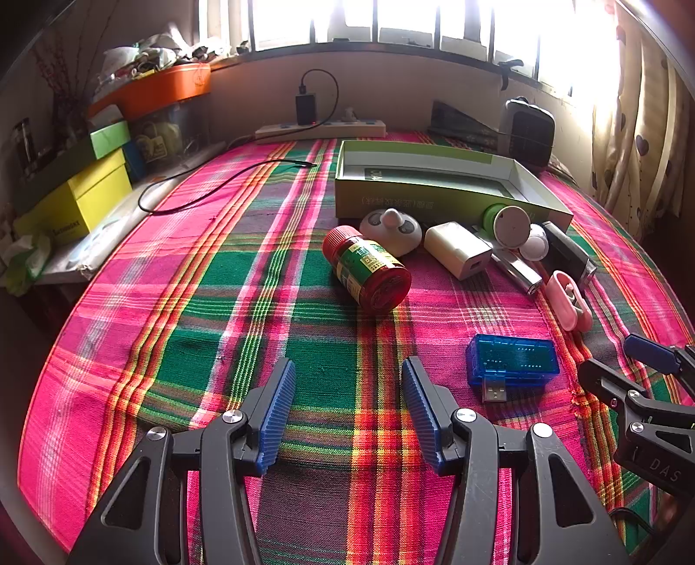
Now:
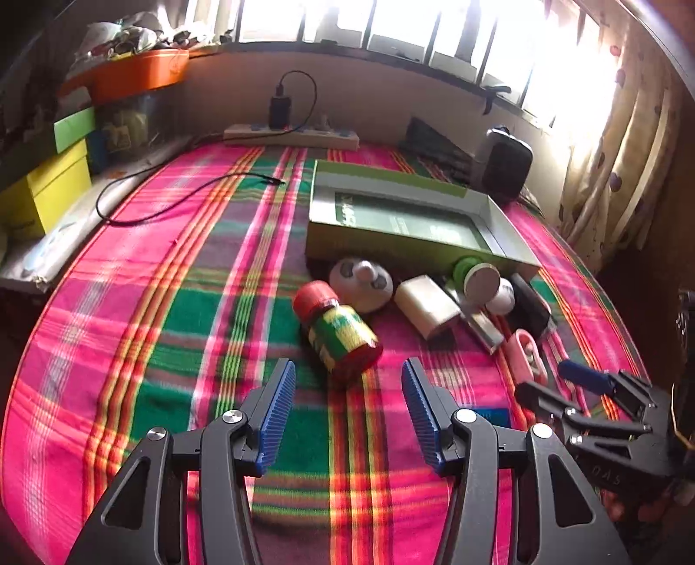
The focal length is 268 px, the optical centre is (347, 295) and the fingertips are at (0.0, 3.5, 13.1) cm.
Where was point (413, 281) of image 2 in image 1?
[441, 226]
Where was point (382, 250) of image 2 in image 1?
[410, 203]
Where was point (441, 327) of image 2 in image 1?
[473, 266]
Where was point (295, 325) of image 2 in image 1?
[326, 270]
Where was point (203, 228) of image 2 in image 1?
[240, 205]
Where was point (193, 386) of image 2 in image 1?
[224, 327]
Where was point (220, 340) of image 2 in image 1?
[253, 288]
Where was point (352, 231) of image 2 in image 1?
[377, 185]
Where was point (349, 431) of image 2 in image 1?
[378, 364]
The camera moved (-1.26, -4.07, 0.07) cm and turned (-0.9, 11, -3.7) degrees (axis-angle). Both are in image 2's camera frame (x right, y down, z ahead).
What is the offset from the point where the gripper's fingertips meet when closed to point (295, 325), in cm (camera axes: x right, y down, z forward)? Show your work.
Match in image 1: (326, 270)
Lens distortion: small
Without the rotation = (326, 270) rotated by (0.9, -11, 3.7) degrees = (275, 262)
Shift in y = 262 - 325 = -63 px
Pixels from centre = 262 - 295 = -33 px
Depth = (focal length * move down - pixels from centre * move ahead) / shift = (268 * (-4.07) - (-33) * 0.07) / (-63) = (-1090.76 - (-2.31)) / (-63) = -1088.45 / (-63) = 17.3 cm
Right of the camera = (x - centre x) * depth / focal length = (295 - 347) * 17.3 / 268 = -3.4 cm
Down from the camera = (y - centre y) * depth / focal length = (325 - 295) * 17.3 / 268 = 1.9 cm
Offset = (right, down, depth) - fingertips = (-3.4, 1.9, 17.3) - (0.0, 3.5, 13.1) = (-3.4, -1.6, 4.2) cm
Would the fingertips close on that exact spot? no
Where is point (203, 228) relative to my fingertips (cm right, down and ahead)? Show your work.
Match in image 1: (240, 205)
Lens distortion: large, but it mostly cancels out here
Without the rotation = (240, 205) rotated by (0.9, -11, 3.7) degrees = (181, 182)
Shift in y = 182 - 228 = -46 px
Pixels from centre = 182 - 295 = -113 px
Depth = (focal length * move down - pixels from centre * move ahead) / shift = (268 * (-4.07) - (-113) * 0.07) / (-46) = (-1090.76 - (-7.91)) / (-46) = -1082.85 / (-46) = 23.5 cm
Right of the camera: about -14.4 cm
Down from the camera: about -6.7 cm
Offset = (right, down, depth) - fingertips = (-14.4, -6.7, 23.5) - (0.0, 3.5, 13.1) = (-14.4, -10.2, 10.4) cm
Would the fingertips close on that exact spot? no
